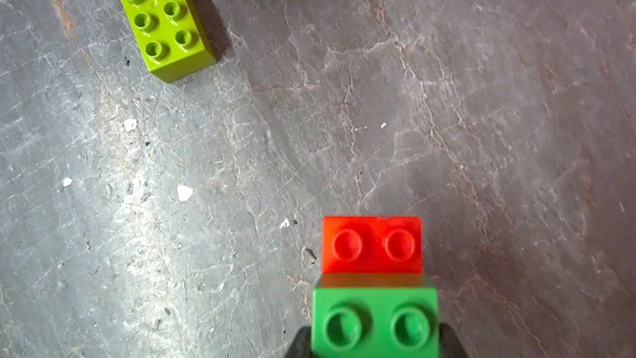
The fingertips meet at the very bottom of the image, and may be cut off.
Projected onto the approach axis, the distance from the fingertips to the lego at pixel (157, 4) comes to 5.4 in.
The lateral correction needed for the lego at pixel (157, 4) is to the left.
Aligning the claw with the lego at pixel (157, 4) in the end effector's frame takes 4.6 in to the left and 3.0 in up.
